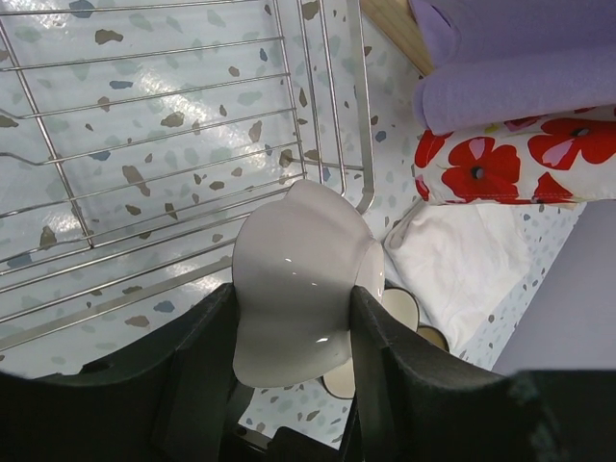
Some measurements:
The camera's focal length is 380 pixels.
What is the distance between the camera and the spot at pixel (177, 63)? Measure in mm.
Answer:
307 millimetres.
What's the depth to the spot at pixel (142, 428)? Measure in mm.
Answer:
63 millimetres.
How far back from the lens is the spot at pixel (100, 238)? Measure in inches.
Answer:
12.4 inches.
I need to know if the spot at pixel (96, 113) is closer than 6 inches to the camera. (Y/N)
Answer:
N.
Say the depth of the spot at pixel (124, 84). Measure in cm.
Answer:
29.3 centimetres.
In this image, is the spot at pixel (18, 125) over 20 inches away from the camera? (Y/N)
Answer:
N.
